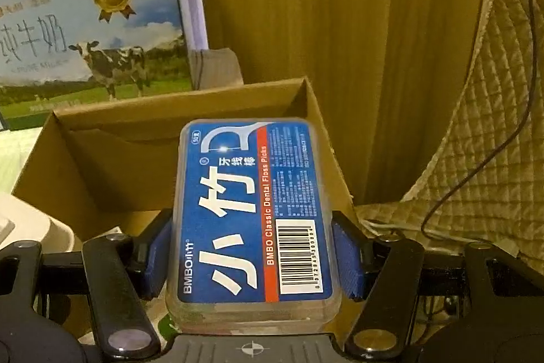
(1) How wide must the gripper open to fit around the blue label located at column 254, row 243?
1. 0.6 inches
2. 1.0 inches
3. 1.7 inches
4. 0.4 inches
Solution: 3.
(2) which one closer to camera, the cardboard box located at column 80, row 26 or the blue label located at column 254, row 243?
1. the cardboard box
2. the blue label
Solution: 2.
